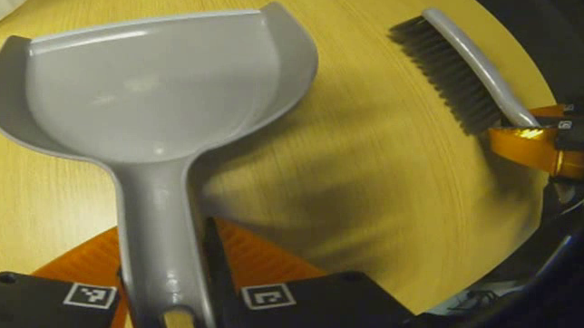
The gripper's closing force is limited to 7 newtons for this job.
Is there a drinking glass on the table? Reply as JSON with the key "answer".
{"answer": "no"}
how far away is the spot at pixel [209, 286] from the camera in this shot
Approximately 10 cm.
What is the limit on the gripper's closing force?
The gripper's closing force is limited to 7 newtons.
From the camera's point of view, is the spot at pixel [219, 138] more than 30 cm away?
no
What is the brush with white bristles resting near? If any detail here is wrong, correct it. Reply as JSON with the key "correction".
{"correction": "The brush's bristles are dark, not white."}
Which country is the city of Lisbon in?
Portugal
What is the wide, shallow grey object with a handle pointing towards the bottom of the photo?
A dustpan
